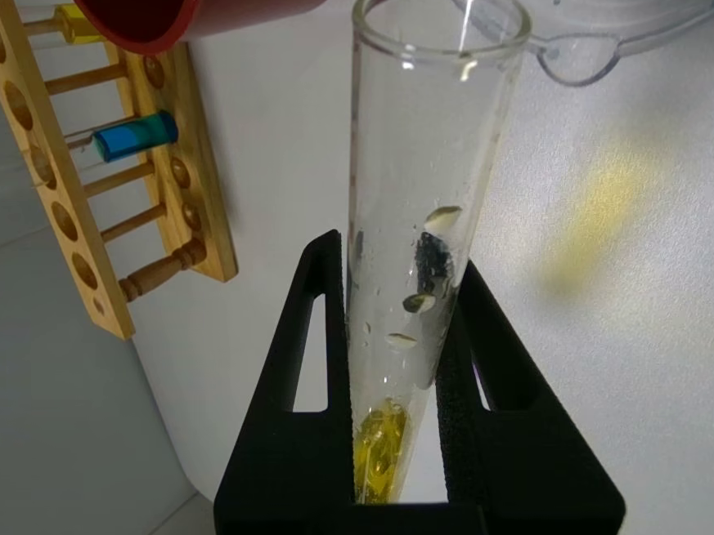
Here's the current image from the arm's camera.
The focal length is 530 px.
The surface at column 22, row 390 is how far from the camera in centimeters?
48.6 centimetres.
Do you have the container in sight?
Yes.
